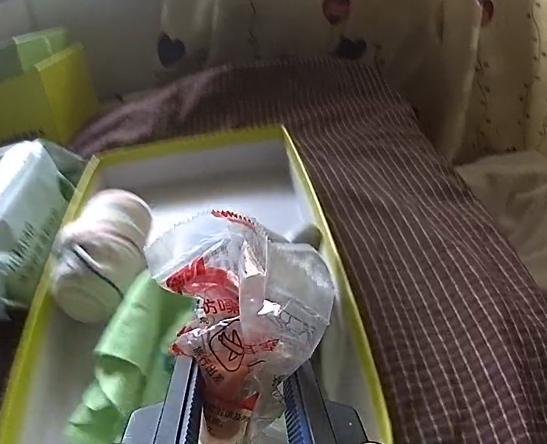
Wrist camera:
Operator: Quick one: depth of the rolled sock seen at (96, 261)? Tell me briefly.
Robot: 21.9 centimetres, roughly.
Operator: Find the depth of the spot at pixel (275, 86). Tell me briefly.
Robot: I'd estimate 46.2 centimetres.
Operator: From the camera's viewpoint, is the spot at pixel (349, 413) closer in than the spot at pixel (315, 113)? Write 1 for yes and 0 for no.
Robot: 1
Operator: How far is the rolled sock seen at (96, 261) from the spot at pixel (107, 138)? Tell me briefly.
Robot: Roughly 23.6 centimetres.
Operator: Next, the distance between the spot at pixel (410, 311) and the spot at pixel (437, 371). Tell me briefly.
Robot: approx 4.0 centimetres
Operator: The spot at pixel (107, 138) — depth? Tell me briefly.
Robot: The camera is 41.9 centimetres from the spot at pixel (107, 138).
